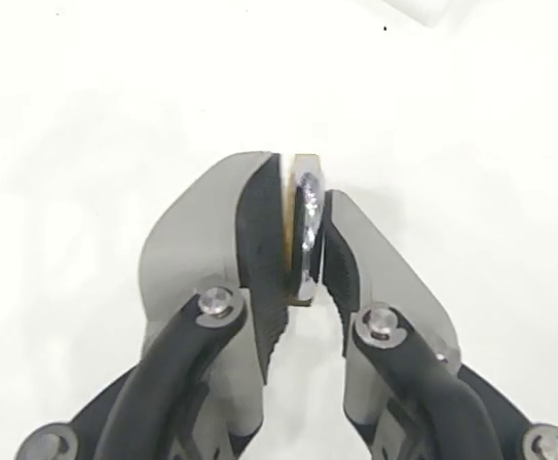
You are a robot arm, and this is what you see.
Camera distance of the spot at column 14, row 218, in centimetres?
17.0 cm

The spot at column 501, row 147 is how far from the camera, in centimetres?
17.3 cm

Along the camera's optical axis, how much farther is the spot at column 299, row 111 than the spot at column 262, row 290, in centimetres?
6.1 cm

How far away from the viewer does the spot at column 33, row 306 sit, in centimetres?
17.0 cm

